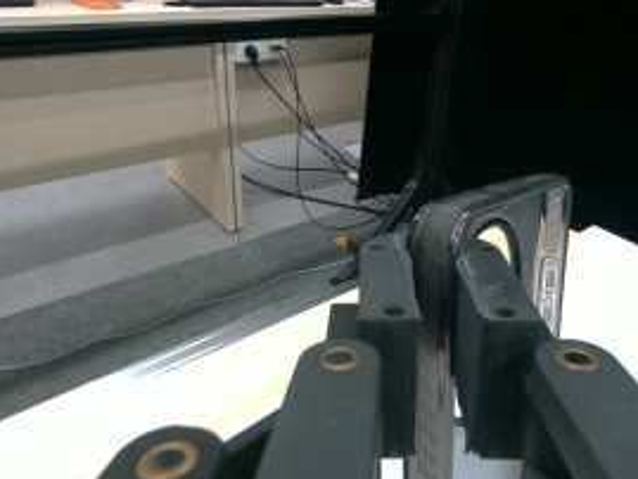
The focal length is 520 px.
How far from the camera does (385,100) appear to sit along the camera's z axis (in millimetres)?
1529

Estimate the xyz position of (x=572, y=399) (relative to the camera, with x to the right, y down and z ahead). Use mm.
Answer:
(31, 20, 59)

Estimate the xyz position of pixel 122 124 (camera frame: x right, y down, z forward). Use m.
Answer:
(-0.553, -0.328, 1.547)

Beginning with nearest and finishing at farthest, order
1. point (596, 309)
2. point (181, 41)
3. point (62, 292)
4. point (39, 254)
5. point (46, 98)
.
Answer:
point (596, 309) → point (181, 41) → point (46, 98) → point (62, 292) → point (39, 254)

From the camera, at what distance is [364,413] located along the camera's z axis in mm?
61

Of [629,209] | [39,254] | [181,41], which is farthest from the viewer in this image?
[39,254]

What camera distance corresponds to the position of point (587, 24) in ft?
3.563

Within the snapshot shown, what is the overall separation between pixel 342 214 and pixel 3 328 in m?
1.127

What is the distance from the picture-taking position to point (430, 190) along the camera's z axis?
5.231ft

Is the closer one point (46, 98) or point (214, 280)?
point (46, 98)

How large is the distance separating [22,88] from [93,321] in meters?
0.629

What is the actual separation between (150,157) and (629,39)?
1.331 meters

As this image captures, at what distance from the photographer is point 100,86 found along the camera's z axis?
146.8 centimetres

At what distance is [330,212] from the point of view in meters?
2.029

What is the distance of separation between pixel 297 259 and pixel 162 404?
4.377 feet

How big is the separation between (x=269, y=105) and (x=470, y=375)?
1.740 meters

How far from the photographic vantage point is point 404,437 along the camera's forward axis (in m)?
0.081

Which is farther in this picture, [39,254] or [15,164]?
[39,254]

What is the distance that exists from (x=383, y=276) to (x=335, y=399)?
3.3 centimetres

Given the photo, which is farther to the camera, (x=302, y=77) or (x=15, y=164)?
(x=302, y=77)

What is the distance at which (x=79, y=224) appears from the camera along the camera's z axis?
195.7 centimetres

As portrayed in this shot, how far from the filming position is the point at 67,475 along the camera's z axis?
389 mm

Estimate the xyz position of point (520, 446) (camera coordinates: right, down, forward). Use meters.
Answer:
(0.031, 0.032, 0.076)
